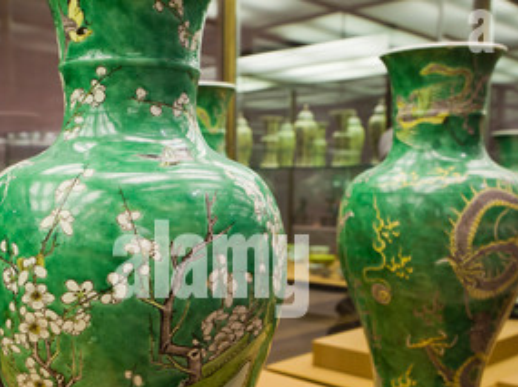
Input: Where along the depth axis is the vase neck at pixel [129, 99], counting from the camera? No need to be exact.
Output: 84 centimetres
Input: Range to the blurred background vase at pixel [433, 280]? No need to be exact.
Output: 108 centimetres
